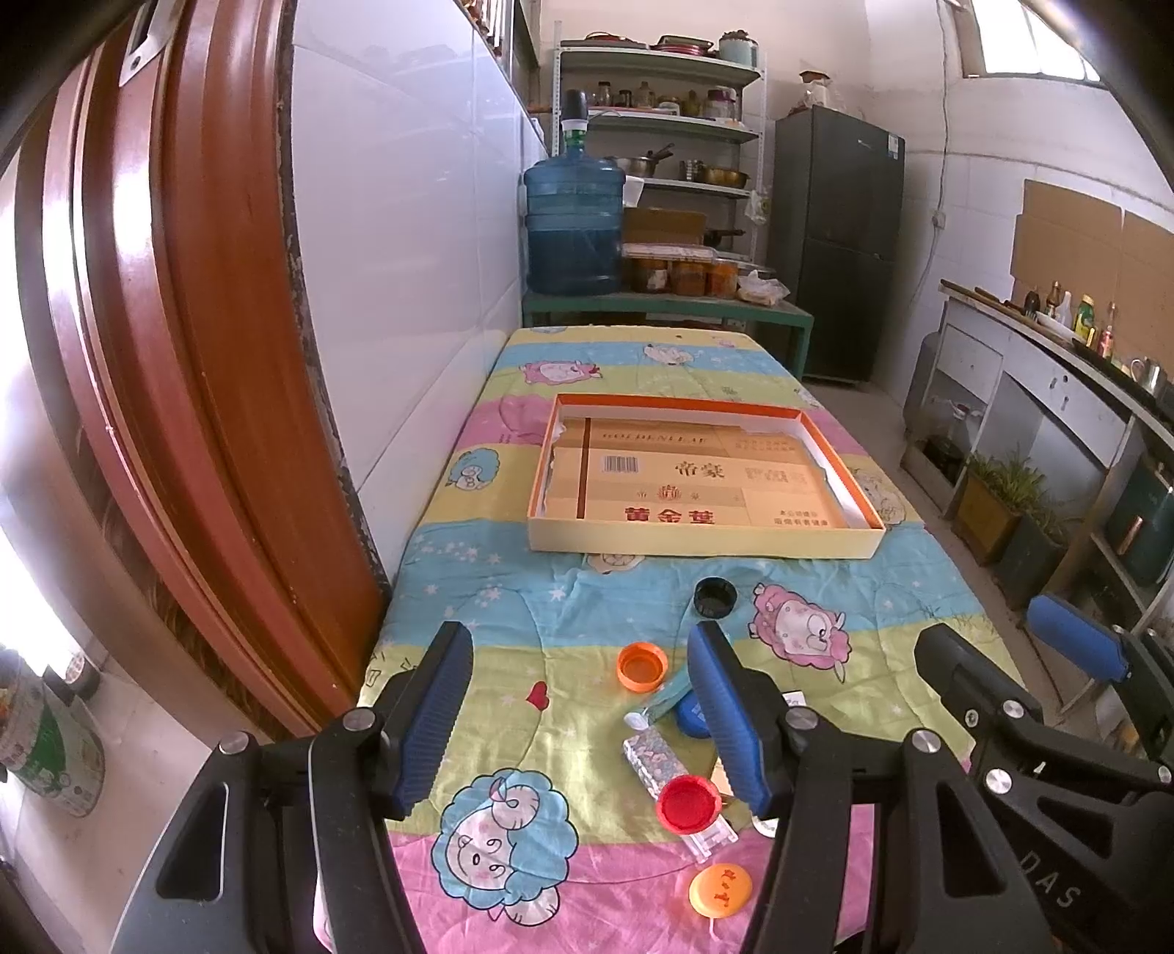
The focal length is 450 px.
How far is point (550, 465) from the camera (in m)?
0.429
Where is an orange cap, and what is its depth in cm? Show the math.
Position in the image: (642, 664)
Opposite edges: (616, 667), (668, 667)
Span in the image = 668 - 616 = 52 px
Physical span ≈ 3.2 cm
Depth = focal length * physical span / span in the image = 450 * 3.2 / 52 = 27.7 cm
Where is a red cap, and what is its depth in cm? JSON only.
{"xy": [690, 803], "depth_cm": 17.2}
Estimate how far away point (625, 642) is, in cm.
28.2
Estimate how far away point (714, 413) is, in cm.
50.7
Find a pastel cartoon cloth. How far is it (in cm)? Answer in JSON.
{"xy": [593, 875], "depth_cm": 16.6}
